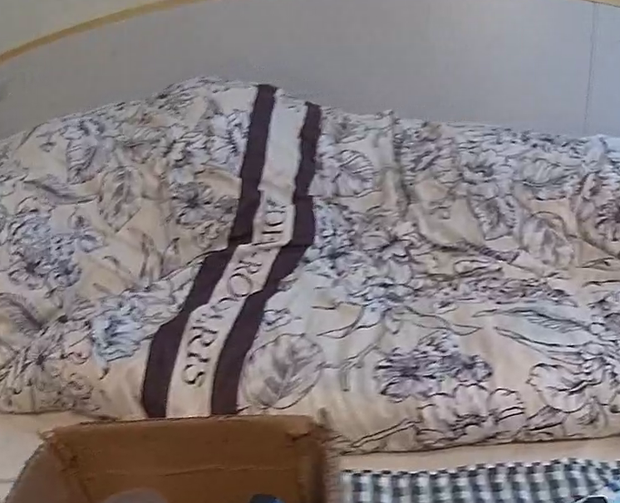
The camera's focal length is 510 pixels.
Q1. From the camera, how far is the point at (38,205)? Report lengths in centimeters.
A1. Maybe 73.6 centimeters.

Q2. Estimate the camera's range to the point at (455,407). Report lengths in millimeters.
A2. I'd estimate 461 millimeters.

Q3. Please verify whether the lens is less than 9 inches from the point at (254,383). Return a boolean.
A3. false

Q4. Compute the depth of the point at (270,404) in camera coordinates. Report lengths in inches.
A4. 19.9 inches or so.

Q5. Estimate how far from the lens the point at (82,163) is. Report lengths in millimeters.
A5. 792 millimeters from the camera.

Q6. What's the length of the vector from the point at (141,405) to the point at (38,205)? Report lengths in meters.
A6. Just about 0.403 meters.

